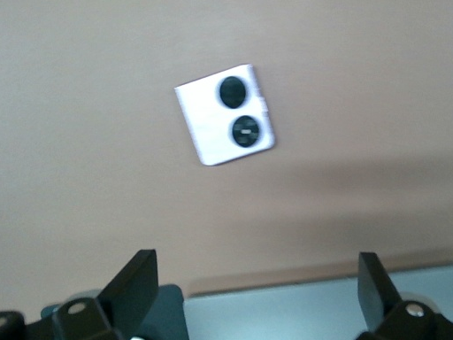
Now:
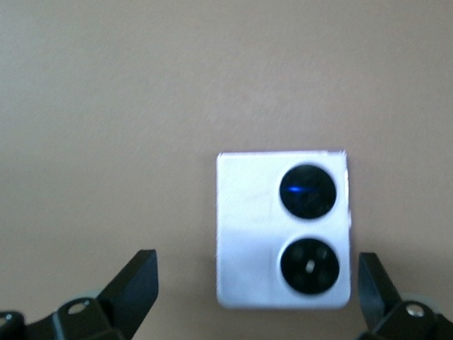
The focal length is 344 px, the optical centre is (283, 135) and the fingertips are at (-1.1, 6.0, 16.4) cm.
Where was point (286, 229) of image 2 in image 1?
[228, 116]
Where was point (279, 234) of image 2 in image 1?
[225, 119]
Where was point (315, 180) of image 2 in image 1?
[236, 84]
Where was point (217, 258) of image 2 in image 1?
[195, 142]
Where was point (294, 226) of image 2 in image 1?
[231, 113]
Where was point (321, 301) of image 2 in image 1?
[256, 147]
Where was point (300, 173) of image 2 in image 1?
[227, 83]
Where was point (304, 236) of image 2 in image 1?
[238, 117]
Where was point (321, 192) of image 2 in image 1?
[241, 90]
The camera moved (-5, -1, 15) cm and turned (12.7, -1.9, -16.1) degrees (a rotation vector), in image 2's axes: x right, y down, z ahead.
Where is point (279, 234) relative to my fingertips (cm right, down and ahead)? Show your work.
In image 1: (225, 119)
Lens distortion: small
Without the rotation = (225, 119) rotated by (-12.7, 1.9, 16.1) degrees = (232, 181)
Shift in y = 181 − 234 = -53 px
Pixels from centre = 181 − 135 = 46 px
Depth = (focal length × move down − pixels from centre × move ahead) / shift = (344 × (-1) − 46 × 15) / (-53) = (-344 − 690) / (-53) = -1034 / (-53) = 19.5 cm
Right of the camera = (x − centre x) × depth / focal length = (279 − 283) × 19.5 / 344 = -0.2 cm
Down from the camera = (y − centre y) × depth / focal length = (234 − 135) × 19.5 / 344 = 5.6 cm
Offset = (right, down, depth) − fingertips = (-0.2, 5.6, 19.5) − (-1.1, 6.0, 16.4) = (0.9, -0.4, 3.1) cm
Between the fingers? no
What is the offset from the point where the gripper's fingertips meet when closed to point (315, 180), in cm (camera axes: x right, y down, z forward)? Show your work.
In image 1: (236, 84)
Lens distortion: small
Without the rotation = (236, 84) rotated by (-12.7, 1.9, 16.1) degrees = (253, 150)
Shift in x = 253 − 315 = -62 px
Pixels from centre = 253 − 283 = -30 px
Depth = (focal length × move right − pixels from centre × move ahead) / shift = (344 × (-5) − (-30) × 15) / (-62) = (-1720 − (-450)) / (-62) = -1270 / (-62) = 20.5 cm
Right of the camera = (x − centre x) × depth / focal length = (315 − 283) × 20.5 / 344 = 1.9 cm
Down from the camera = (y − centre y) × depth / focal length = (180 − 135) × 20.5 / 344 = 2.7 cm
Offset = (right, down, depth) − fingertips = (1.9, 2.7, 20.5) − (-1.1, 6.0, 16.4) = (3.0, -3.3, 4.1) cm
Between the fingers? no
